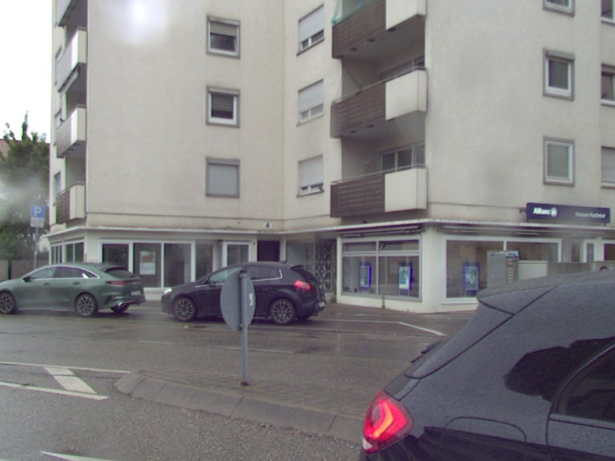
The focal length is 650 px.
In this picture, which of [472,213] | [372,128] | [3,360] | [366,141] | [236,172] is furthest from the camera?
[236,172]

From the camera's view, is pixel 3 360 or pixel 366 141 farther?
pixel 366 141

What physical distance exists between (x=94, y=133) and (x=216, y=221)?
5.62 meters

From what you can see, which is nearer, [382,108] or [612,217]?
[382,108]

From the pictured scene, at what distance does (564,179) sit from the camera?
71.8ft

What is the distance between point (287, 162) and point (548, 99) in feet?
32.8

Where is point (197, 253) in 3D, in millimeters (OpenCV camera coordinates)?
(-4328, 853, 25093)

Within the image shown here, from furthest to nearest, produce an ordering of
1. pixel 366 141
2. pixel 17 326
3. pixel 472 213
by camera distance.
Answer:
pixel 366 141 → pixel 472 213 → pixel 17 326

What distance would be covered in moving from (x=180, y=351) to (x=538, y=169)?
15.0 m

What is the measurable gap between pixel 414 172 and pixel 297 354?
1000 cm

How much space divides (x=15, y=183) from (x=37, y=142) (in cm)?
287

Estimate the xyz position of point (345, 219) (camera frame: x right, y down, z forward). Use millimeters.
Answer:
(1295, -383, 23056)

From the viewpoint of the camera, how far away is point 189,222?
24.9 meters

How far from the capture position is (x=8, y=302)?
1761cm

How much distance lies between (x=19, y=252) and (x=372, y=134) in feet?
75.0

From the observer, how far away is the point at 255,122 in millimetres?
26550

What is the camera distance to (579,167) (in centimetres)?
2223

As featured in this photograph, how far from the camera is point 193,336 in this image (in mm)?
12746

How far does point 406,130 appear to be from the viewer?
72.9 feet

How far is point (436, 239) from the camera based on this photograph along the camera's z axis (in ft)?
62.6

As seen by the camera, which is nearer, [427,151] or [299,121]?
[427,151]

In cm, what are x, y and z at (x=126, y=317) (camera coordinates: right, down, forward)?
(-494, 229, 1737)

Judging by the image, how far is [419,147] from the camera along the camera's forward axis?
73.5 ft
